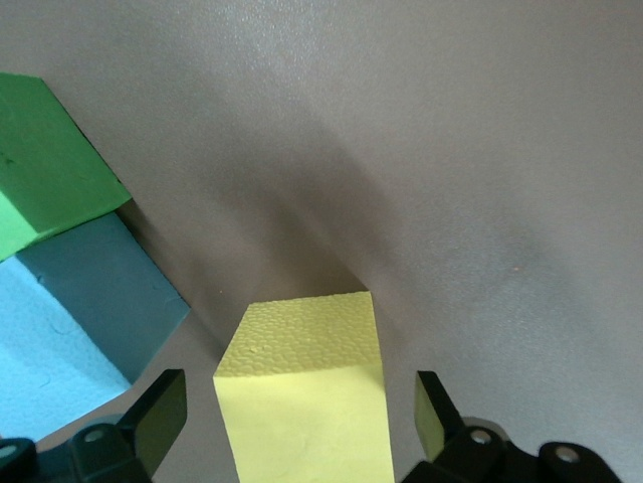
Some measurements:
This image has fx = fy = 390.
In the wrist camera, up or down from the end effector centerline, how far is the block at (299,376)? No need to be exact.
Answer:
In the wrist view, the vertical jog that puts the tool tip in line with the block at (299,376) is 2 centimeters up.
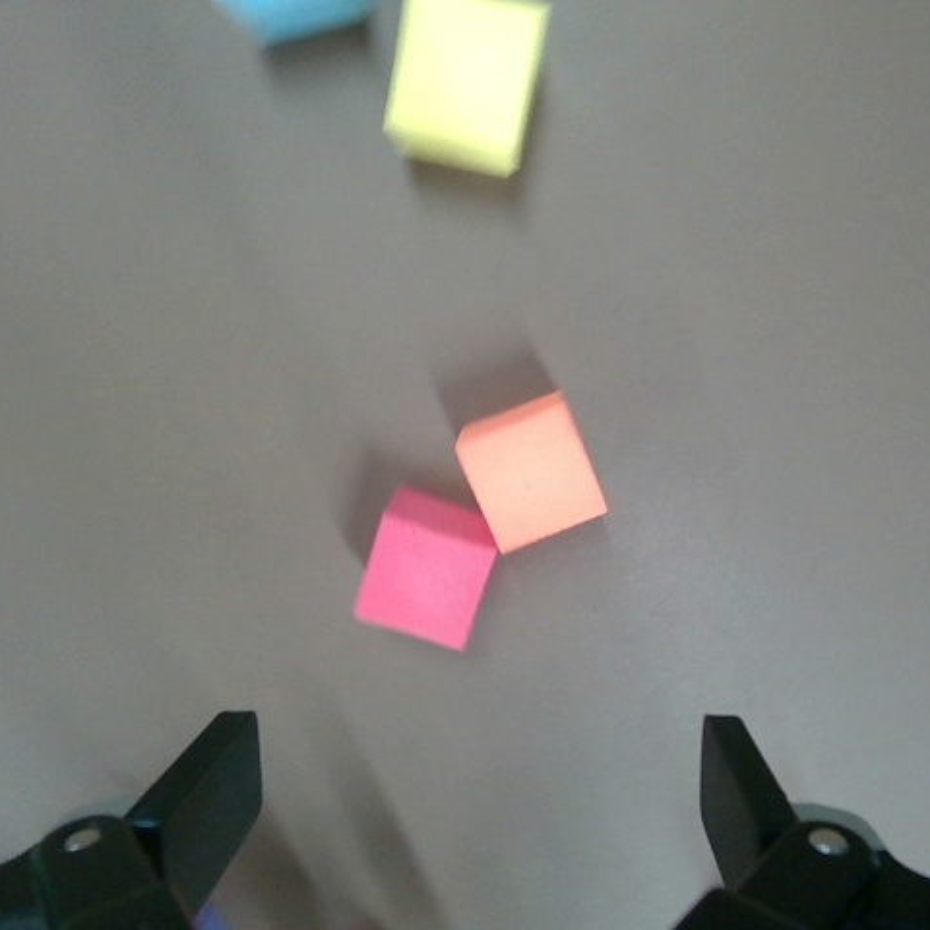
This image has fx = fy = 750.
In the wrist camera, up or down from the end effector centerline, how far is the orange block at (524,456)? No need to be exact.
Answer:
In the wrist view, the vertical jog that puts the tool tip in line with the orange block at (524,456) is 5 centimeters up.
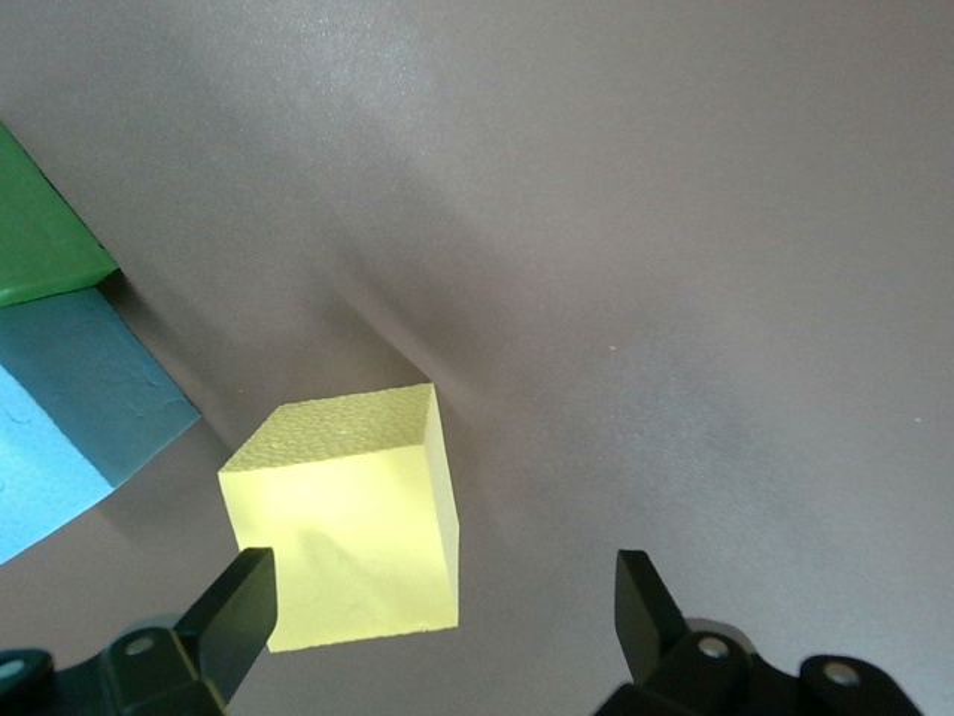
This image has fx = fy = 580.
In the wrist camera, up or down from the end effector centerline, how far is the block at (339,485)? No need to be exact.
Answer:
In the wrist view, the vertical jog that puts the tool tip in line with the block at (339,485) is 3 centimeters up.
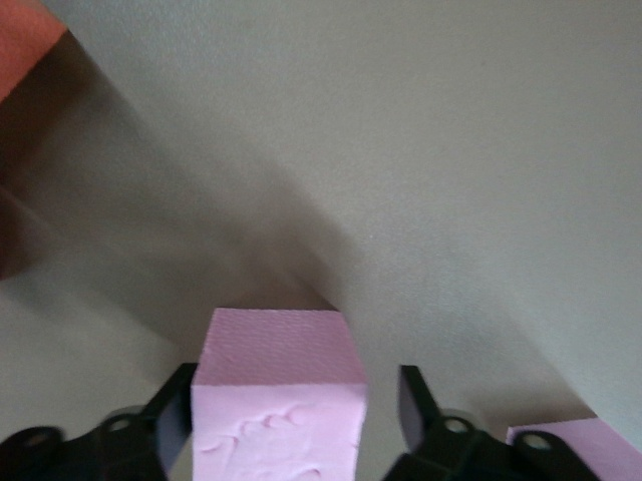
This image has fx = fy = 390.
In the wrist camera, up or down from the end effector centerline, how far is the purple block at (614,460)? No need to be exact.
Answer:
In the wrist view, the vertical jog that puts the tool tip in line with the purple block at (614,460) is 6 centimeters down.
